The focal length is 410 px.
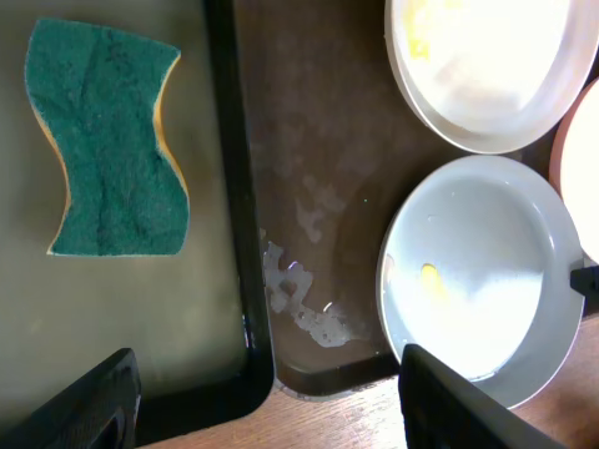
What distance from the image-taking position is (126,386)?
0.085 m

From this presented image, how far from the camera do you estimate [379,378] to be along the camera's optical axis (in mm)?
296

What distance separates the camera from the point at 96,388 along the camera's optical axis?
7.1cm

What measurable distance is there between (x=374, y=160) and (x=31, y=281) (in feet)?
0.748

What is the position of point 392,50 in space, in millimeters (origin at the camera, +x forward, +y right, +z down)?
(259, 58, -110)

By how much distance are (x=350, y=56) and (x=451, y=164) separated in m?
0.103

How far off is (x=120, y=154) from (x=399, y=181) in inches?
7.47

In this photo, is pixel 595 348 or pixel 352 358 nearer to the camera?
pixel 352 358

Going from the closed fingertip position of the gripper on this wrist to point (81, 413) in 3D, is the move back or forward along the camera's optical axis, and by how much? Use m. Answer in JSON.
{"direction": "back", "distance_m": 0.030}

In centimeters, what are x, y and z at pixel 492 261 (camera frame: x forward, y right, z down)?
(32.9, 15.1, 2.9)

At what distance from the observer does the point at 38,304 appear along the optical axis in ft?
0.704

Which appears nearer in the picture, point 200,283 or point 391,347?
point 200,283

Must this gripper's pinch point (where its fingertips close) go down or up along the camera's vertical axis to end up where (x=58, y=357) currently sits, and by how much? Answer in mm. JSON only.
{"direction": "down", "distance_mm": 42}

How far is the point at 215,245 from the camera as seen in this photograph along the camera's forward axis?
250 mm

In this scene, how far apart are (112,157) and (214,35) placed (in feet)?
0.314

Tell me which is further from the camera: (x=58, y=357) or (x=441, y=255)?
(x=441, y=255)

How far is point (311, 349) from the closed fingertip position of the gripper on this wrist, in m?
0.195

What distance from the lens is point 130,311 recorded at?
234 mm

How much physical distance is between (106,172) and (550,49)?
343 mm

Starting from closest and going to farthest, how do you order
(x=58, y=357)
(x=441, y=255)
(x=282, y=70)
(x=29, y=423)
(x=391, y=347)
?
(x=29, y=423) < (x=58, y=357) < (x=282, y=70) < (x=391, y=347) < (x=441, y=255)

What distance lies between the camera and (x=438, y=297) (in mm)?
311

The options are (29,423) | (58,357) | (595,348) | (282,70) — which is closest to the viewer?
(29,423)

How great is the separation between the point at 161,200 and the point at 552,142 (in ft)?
1.039

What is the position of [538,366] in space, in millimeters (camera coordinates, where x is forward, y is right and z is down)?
(331, 188, 112)

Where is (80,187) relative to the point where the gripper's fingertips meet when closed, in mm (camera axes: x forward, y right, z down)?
(100, -102, -52)

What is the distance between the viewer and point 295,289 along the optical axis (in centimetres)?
27.3

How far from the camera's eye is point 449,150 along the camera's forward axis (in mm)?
312
